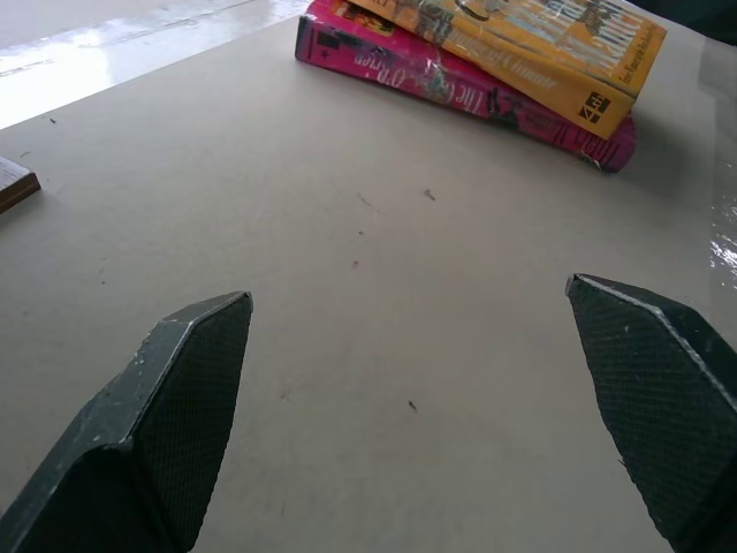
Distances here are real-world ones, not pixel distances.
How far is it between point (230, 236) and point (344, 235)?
0.05 m

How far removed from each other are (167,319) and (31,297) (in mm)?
108

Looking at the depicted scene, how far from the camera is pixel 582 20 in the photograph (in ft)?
0.99

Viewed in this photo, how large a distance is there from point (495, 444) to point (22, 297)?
0.16m

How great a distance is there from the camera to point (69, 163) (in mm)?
195

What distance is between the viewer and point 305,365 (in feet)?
0.51

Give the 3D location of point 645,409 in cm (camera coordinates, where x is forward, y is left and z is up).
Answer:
(7.3, -4.5, -2.2)

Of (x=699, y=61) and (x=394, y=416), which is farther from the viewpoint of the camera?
(x=699, y=61)

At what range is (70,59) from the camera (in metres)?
0.25

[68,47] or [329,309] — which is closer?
[329,309]

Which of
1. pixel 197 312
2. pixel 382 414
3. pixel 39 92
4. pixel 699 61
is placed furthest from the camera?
pixel 699 61

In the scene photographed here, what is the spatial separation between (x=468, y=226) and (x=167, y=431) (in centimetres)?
18.8

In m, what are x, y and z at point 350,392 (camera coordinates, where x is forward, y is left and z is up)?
(0.153, 0.006, -0.038)

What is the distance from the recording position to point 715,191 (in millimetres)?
312

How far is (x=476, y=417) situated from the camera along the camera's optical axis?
15.5cm

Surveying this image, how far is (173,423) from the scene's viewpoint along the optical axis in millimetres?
65

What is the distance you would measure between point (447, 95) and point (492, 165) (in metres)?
0.06

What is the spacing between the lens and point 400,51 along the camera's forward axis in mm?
276

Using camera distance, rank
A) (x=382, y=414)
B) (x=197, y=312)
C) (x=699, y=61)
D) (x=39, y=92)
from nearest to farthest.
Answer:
1. (x=197, y=312)
2. (x=382, y=414)
3. (x=39, y=92)
4. (x=699, y=61)

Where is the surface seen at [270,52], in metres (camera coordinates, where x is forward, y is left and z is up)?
(0.304, 0.066, 0.152)

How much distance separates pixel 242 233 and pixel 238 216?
0.01m

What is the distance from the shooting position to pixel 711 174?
0.33 m

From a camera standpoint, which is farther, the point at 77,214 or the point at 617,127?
the point at 617,127
